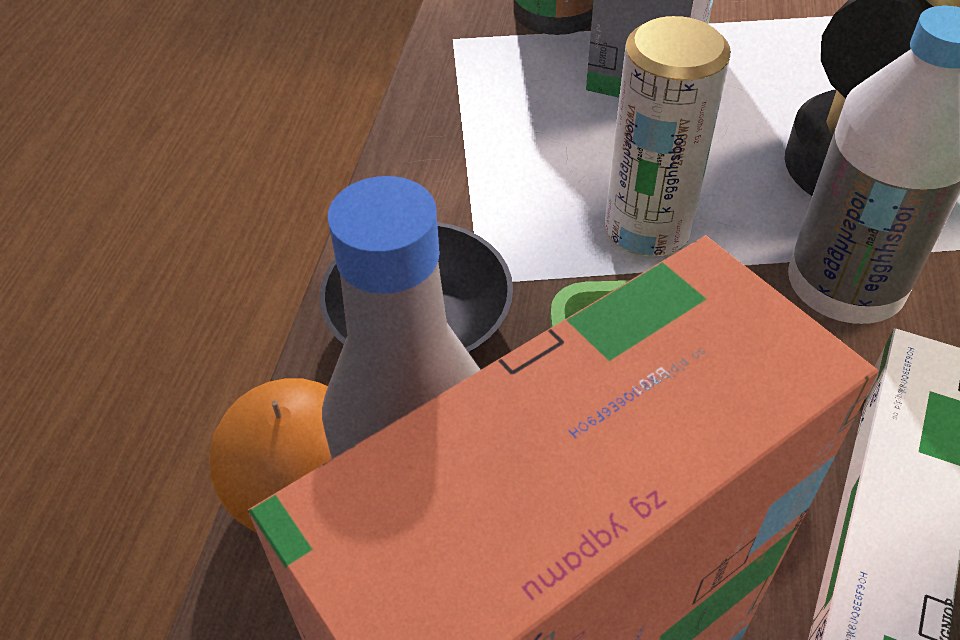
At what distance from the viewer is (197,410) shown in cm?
147.3

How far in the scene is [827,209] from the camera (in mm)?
493

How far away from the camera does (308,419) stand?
414 millimetres

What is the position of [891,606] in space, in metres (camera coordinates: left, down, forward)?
(-0.168, 0.117, 0.385)

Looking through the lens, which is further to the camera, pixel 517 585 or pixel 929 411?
pixel 929 411

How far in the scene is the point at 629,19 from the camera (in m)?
0.617

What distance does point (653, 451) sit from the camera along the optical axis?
9.64 inches

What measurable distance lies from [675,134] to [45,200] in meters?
1.604

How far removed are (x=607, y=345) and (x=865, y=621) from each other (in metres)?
0.201

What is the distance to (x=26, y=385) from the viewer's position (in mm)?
1510

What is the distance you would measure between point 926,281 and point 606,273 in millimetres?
186

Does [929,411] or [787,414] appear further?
[929,411]

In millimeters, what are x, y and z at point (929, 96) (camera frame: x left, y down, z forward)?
(-206, -102, 431)

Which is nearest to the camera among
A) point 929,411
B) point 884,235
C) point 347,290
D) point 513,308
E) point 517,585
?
point 517,585

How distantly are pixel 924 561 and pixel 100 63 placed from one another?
2.076 m

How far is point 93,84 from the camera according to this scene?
2.026 metres

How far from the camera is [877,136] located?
0.446m

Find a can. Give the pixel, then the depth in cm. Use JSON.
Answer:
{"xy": [664, 132], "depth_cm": 49.0}
